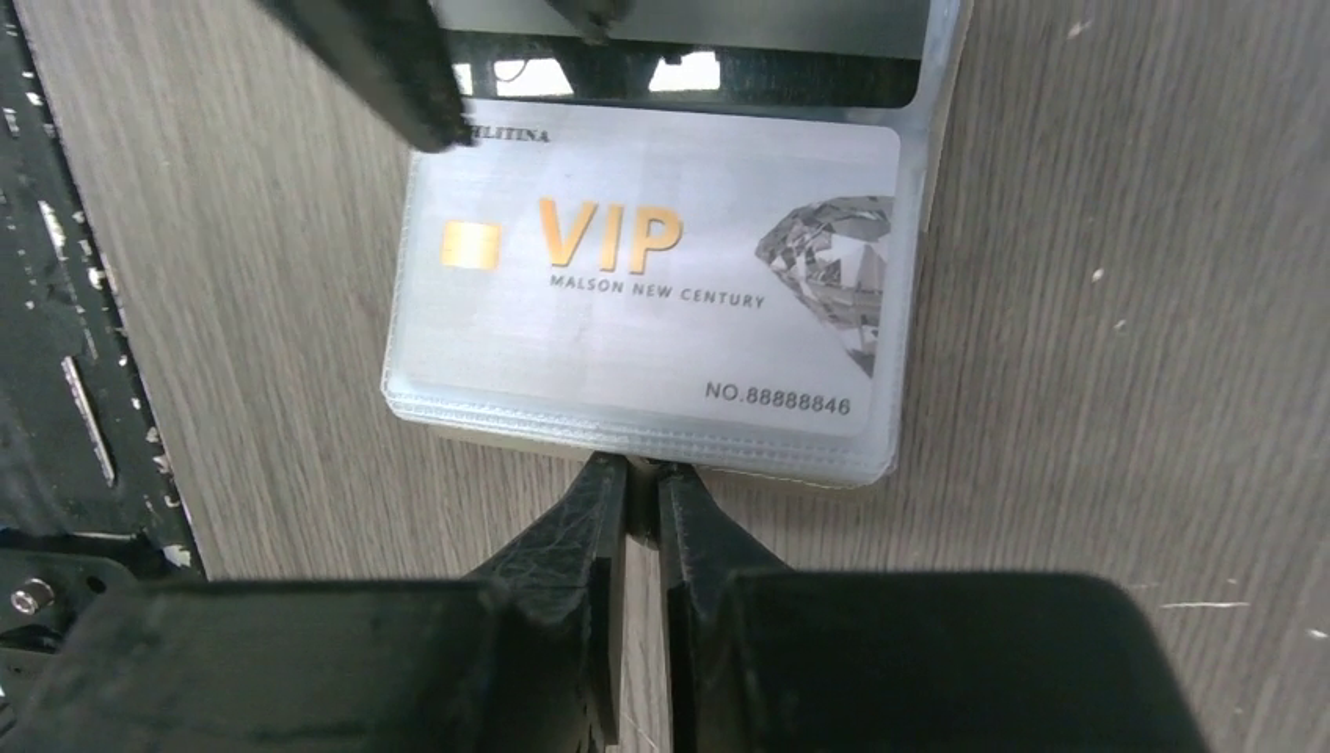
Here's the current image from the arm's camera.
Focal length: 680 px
### How long is the white VIP card at pixel (648, 265), measured along its longest visible side? Round it.
My estimate is 9 cm.

### the white VIP card at pixel (648, 265) broader than 8 cm
(Y/N)
N

### Find the depth of the white VIP card at pixel (648, 265). Round it.
Roughly 12 cm from the viewpoint.

